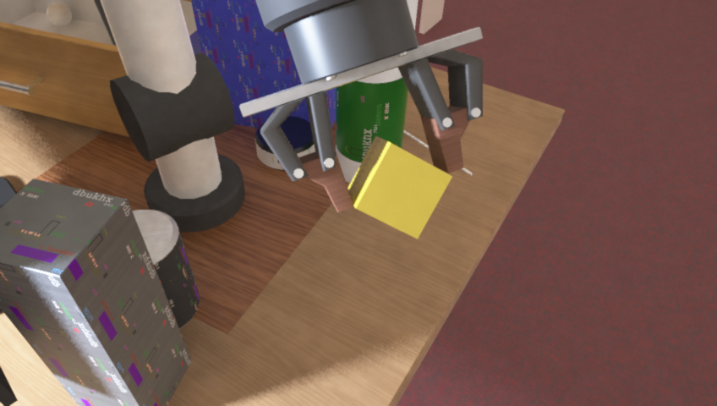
For the cube at pixel (397, 187) versus the spot at pixel (223, 73), the deeper object is the spot at pixel (223, 73).
distance from the cube at pixel (397, 187) to the spot at pixel (99, 97) is roughly 22.9 inches
Measured from the camera, the spot at pixel (408, 138) sits behind the spot at pixel (283, 215) by 4.7 inches.
A straight line from the spot at pixel (408, 138) to the spot at pixel (506, 324) would be 38.7 inches long.
From the lens, the spot at pixel (388, 163) is about 9.5 inches away.
Measured from the camera, the farther of the spot at pixel (506, 324) and the spot at pixel (99, 97) is the spot at pixel (506, 324).
The photo places the spot at pixel (665, 294) at a depth of 64.3 inches.
The vector from the spot at pixel (665, 294) to the spot at pixel (223, 73) has a length of 61.4 inches.
